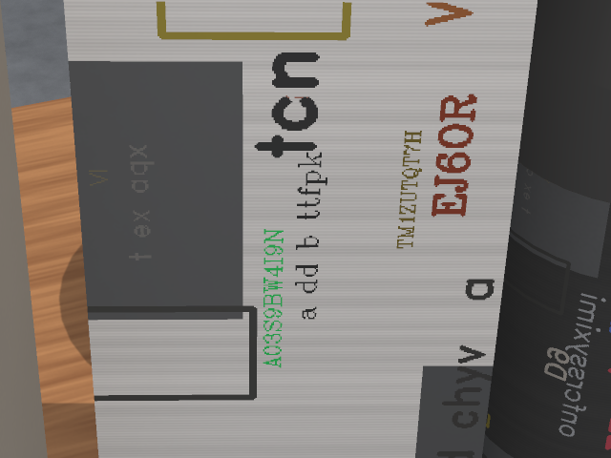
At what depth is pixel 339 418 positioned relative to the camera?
0.909 feet

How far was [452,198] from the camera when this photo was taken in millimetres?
250

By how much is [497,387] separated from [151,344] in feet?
0.278

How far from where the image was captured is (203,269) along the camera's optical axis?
25.7 centimetres

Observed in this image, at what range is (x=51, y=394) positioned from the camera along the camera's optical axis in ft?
1.317

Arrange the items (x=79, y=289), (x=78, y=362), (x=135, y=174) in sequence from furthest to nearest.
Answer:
(x=79, y=289), (x=78, y=362), (x=135, y=174)

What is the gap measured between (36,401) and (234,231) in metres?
0.049

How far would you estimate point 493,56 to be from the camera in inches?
9.25

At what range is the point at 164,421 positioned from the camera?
0.906 feet

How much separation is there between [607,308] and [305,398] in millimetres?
61

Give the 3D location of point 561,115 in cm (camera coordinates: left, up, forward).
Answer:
(-4.6, 2.0, 27.2)

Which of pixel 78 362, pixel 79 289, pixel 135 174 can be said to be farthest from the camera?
pixel 79 289

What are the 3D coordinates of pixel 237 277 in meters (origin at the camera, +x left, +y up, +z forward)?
(0.012, -0.008, 0.258)

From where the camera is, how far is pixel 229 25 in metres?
0.230

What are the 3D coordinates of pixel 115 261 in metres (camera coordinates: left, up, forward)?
(0.032, -0.006, 0.255)

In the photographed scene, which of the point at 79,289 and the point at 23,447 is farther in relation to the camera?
the point at 79,289

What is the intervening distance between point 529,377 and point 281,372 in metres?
0.062

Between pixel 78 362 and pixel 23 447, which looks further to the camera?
pixel 78 362

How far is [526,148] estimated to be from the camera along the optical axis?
0.926 feet

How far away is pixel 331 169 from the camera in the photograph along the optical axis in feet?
0.806

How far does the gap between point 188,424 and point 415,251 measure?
55mm

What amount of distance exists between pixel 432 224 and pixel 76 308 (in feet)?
0.657
